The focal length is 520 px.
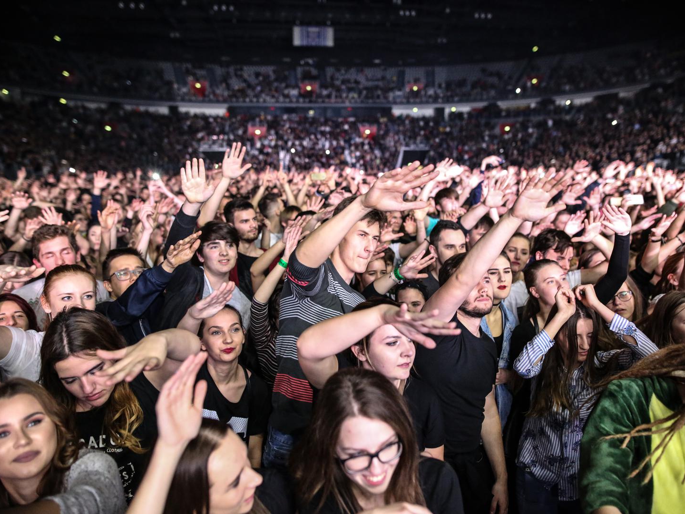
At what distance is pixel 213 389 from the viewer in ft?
8.50

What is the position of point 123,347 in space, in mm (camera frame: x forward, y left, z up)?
(2348, 985, -407)

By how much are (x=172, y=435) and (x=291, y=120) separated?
32.4m

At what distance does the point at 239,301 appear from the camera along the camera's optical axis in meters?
3.74

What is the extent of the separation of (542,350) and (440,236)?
139cm

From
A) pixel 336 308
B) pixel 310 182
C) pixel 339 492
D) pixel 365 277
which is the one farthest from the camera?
pixel 310 182

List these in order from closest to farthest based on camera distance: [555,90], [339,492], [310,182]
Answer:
[339,492] < [310,182] < [555,90]

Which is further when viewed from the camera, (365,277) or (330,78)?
(330,78)

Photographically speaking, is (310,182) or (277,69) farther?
(277,69)

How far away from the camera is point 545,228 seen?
5.39 metres

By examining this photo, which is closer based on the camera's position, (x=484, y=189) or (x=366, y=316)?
(x=366, y=316)

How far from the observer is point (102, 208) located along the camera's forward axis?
9.11 m

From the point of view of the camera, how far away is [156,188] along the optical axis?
7.33 m

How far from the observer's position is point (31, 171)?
1733 cm

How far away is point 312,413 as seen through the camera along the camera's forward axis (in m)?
1.76

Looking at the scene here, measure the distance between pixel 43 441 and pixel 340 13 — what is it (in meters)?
31.6

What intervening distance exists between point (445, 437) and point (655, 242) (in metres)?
2.84

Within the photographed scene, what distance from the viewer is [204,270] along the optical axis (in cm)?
358

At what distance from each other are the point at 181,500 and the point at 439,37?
115 feet

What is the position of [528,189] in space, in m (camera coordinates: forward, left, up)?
(1.99, -0.72, 0.26)

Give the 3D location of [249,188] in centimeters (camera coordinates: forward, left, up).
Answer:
(1276, 227, 168)

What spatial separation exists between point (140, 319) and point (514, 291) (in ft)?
8.87

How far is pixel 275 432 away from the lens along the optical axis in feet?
7.77
